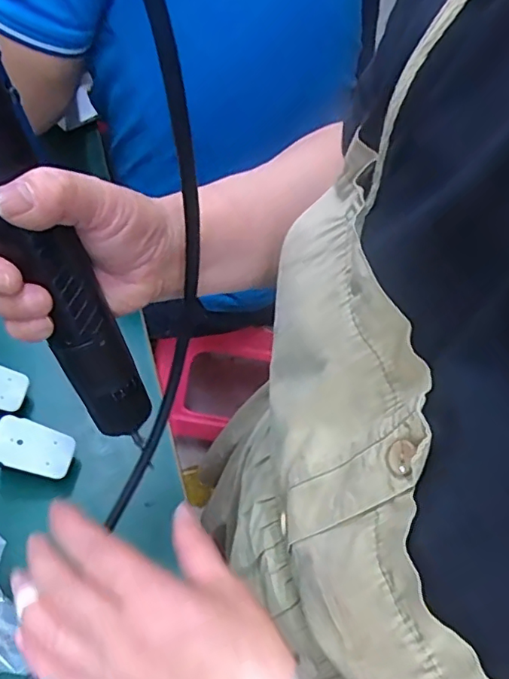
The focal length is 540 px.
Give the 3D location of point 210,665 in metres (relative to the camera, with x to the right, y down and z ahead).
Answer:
(-0.017, 0.132, 0.205)

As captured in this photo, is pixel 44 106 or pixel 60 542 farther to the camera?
pixel 44 106

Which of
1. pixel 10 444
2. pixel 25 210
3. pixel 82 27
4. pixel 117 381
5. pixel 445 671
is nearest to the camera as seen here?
pixel 445 671

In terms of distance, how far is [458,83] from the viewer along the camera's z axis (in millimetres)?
220

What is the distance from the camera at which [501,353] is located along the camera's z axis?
0.604 feet

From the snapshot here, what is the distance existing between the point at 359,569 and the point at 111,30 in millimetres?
578

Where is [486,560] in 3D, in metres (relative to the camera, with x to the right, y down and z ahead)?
(0.071, 0.068, 0.168)

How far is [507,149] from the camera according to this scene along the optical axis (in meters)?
0.20

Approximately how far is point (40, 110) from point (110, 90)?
0.306 ft

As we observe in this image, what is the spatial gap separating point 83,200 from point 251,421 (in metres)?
0.43

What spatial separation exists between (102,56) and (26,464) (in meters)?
0.44

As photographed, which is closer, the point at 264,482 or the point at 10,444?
the point at 264,482

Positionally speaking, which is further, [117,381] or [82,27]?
[82,27]

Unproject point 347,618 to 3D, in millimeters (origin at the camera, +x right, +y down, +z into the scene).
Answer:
(37, 112, 211)

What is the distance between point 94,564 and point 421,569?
135mm

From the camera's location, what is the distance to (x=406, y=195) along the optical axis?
23.5 centimetres

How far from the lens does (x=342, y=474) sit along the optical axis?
0.24 metres

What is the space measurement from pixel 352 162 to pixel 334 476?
5.84 inches

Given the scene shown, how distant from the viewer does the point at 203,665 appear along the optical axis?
0.673 ft

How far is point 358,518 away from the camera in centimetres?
21.9

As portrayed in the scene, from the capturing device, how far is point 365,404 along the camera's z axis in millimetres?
238

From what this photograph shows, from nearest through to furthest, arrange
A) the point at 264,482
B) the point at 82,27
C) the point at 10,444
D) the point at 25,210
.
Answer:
the point at 25,210 < the point at 264,482 < the point at 10,444 < the point at 82,27

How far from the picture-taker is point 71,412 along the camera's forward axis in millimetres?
517
